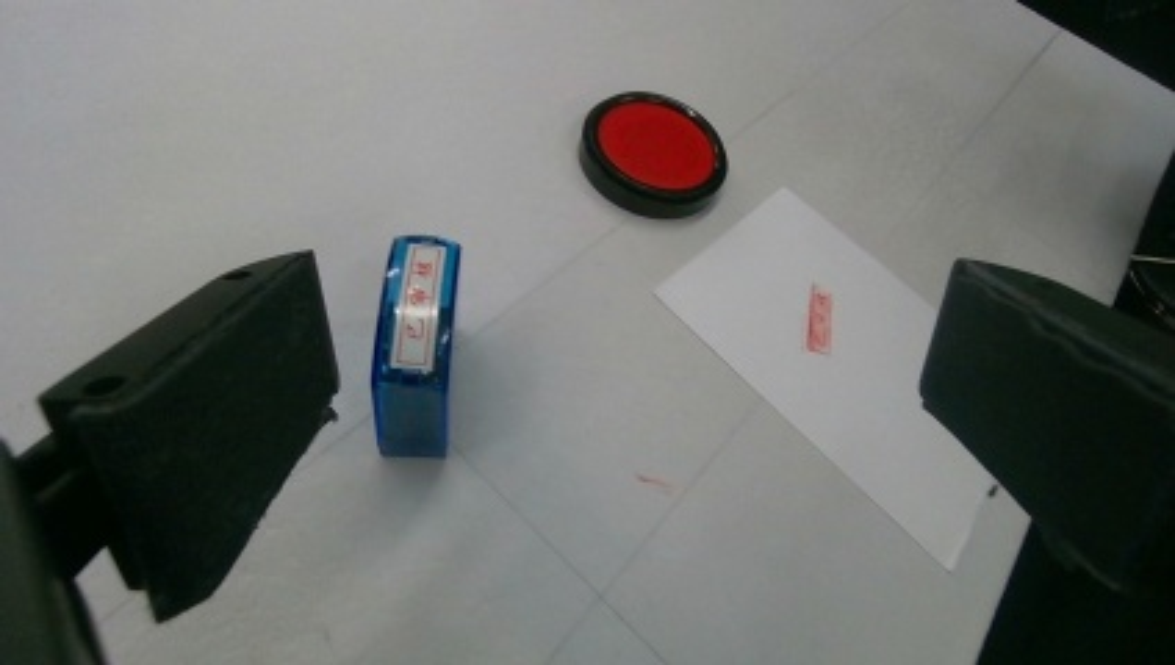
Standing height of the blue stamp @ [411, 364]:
0.055 m
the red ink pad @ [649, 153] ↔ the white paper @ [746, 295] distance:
0.077 m
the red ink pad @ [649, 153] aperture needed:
0.067 m
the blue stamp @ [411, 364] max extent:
0.066 m
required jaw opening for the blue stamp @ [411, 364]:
0.018 m
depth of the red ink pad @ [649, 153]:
0.270 m
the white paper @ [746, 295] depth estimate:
0.257 m
